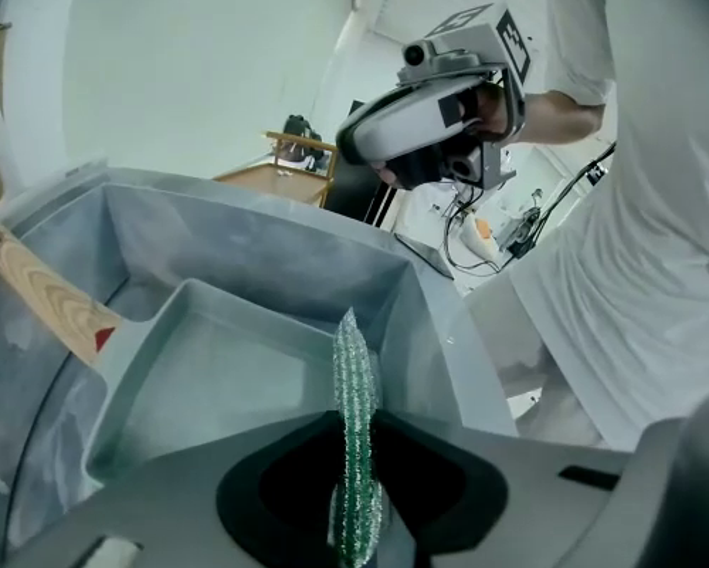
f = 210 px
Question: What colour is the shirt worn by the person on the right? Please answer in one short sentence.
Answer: The shirt is white.

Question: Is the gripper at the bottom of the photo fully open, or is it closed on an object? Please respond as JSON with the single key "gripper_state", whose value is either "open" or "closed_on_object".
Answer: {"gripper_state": "closed_on_object"}

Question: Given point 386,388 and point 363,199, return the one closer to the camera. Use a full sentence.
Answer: Looking at point 386,388 and point 363,199, what sits nearer the lens is point 386,388.

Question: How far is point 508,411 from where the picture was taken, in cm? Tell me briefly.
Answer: Point 508,411 has a depth from the camera of 10.6 cm.

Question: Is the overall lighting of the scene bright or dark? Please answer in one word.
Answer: Bright

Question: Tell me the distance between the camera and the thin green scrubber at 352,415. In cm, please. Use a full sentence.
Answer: Seen from the camera, the thin green scrubber at 352,415 lies at a depth of 9.5 cm.

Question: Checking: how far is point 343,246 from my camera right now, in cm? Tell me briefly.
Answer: From the lens, point 343,246 is about 20.2 cm away.

